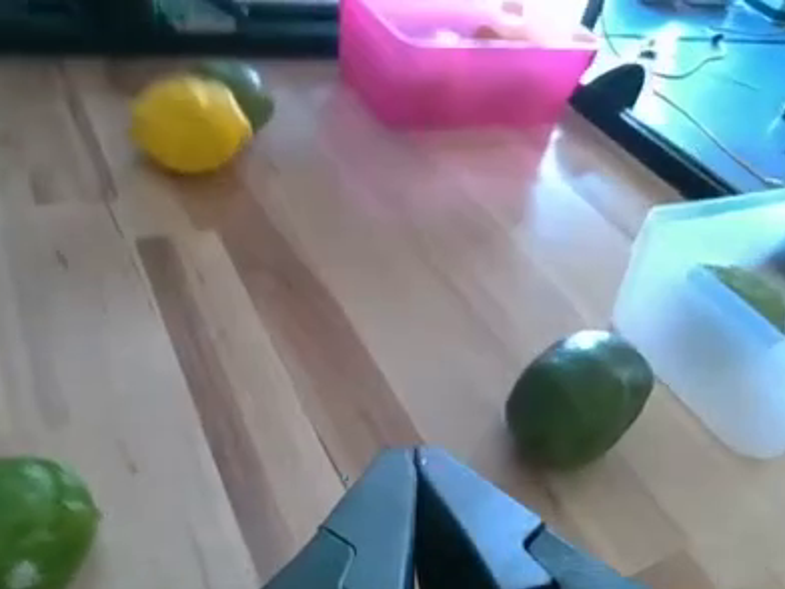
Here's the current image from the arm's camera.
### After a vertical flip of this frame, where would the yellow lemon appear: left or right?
left

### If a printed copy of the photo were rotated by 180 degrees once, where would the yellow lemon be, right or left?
right

